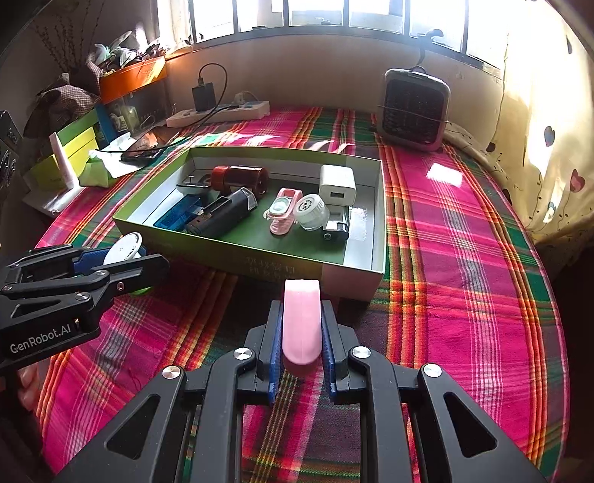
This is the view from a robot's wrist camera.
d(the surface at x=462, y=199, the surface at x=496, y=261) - 10.4 cm
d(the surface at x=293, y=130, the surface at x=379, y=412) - 41.8 cm
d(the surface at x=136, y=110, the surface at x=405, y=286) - 74.7 cm
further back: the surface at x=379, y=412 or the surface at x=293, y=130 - The surface at x=293, y=130
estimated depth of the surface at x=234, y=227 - 21.2 cm
